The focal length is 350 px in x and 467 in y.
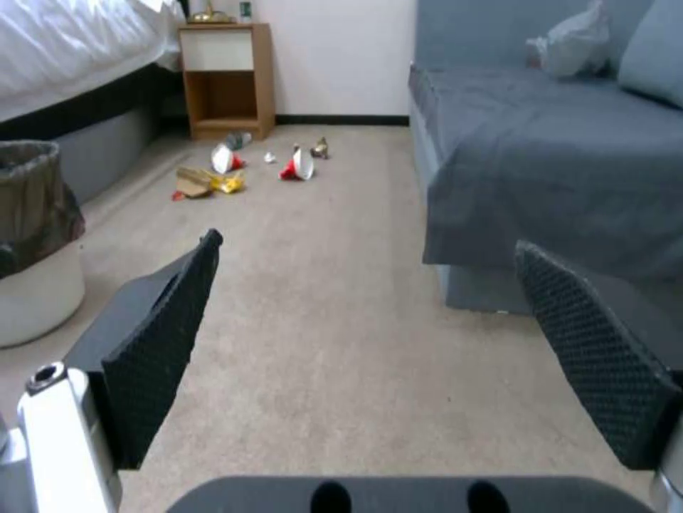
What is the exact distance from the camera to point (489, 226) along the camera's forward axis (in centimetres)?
59.2

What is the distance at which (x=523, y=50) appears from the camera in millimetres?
1556

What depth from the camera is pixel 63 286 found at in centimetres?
69.8

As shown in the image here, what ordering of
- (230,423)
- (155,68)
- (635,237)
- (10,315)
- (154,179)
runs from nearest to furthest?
(230,423) < (635,237) < (10,315) < (154,179) < (155,68)

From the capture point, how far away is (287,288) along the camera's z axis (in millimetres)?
787

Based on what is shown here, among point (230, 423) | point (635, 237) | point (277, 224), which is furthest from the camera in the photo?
point (277, 224)

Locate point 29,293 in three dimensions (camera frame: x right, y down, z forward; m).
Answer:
(-0.593, 0.054, 0.641)

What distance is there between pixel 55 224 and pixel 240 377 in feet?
1.416

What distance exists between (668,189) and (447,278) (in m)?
0.360

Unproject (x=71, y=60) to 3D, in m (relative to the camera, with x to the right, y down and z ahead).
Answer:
(-0.856, -0.457, 1.068)

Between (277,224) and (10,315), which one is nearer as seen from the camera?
(10,315)

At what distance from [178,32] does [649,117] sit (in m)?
1.714

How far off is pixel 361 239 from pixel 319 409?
1.588ft

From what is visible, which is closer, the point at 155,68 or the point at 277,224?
the point at 277,224

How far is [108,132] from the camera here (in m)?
1.296

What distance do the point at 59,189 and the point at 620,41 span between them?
146.9 centimetres

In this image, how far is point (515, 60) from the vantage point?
157.6 centimetres

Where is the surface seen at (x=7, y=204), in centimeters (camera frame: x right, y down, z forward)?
(-58.2, -6.5, 58.8)

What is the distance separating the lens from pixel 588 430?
1.580 ft

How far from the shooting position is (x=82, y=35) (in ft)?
3.638

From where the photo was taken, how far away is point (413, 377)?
576 mm

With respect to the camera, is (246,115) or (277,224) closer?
(277,224)

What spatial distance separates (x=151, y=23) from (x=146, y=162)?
1.388 ft
